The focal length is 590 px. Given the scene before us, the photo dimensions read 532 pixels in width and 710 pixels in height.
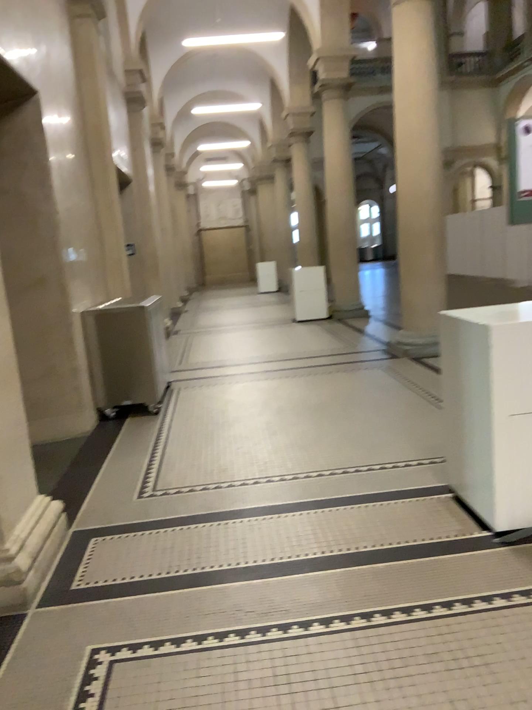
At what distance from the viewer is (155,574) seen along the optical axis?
2664 mm

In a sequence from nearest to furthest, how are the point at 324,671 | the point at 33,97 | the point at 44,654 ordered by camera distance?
the point at 324,671, the point at 44,654, the point at 33,97

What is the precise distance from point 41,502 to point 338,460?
182cm

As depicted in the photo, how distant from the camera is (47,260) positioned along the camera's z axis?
4742 mm

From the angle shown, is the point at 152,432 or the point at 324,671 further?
the point at 152,432

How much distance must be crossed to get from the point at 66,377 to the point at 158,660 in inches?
128

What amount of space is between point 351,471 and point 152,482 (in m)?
1.25

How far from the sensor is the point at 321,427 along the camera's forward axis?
14.9 ft

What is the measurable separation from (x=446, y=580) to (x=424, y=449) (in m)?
1.57

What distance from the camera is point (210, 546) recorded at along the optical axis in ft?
9.43

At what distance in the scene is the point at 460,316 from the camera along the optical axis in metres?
2.89

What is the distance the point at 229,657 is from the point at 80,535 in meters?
1.34

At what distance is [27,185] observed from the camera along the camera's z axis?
15.0 ft

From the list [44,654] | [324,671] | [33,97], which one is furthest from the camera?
[33,97]

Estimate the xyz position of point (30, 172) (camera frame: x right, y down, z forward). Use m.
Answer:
(-1.83, -1.40, 4.58)

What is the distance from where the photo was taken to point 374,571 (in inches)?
97.4

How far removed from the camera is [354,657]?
2021 mm

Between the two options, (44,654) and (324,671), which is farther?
(44,654)

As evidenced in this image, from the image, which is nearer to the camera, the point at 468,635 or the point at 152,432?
the point at 468,635

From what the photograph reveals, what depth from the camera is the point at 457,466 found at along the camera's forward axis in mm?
3211

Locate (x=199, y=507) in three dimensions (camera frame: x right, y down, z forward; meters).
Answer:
(-0.38, 0.87, 3.33)

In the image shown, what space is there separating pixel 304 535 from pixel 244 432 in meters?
1.71

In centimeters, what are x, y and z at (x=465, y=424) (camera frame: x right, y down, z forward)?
(99, 36, 295)
